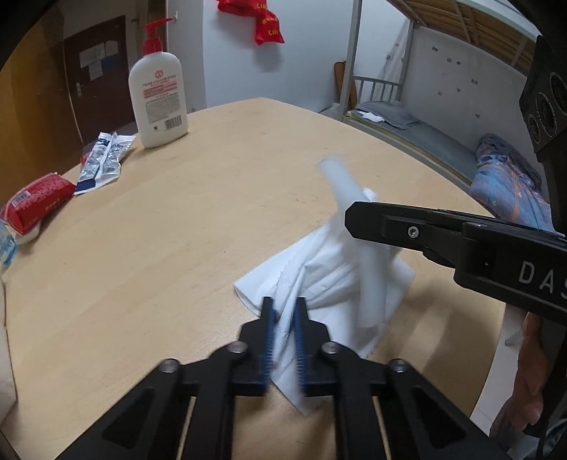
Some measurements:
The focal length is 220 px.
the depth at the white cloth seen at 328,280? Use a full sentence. The distance from the camera to the white cloth seen at 328,280 is 13.0 centimeters.
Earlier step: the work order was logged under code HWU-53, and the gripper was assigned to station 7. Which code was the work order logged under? HWU-53
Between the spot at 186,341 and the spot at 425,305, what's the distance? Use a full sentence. The distance separating the spot at 186,341 and the spot at 425,305 is roughly 16.2 centimeters.
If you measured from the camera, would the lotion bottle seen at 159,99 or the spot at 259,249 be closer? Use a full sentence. Of the lotion bottle seen at 159,99 and the spot at 259,249, the shallower in depth is the spot at 259,249.
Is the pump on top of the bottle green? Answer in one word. No
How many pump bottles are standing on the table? One bottle
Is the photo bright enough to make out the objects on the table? Yes, the scene is well lit and the objects on the table are easy to see.
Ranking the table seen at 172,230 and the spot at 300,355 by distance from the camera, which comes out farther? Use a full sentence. Looking at the table seen at 172,230 and the spot at 300,355, the one further back is the table seen at 172,230.
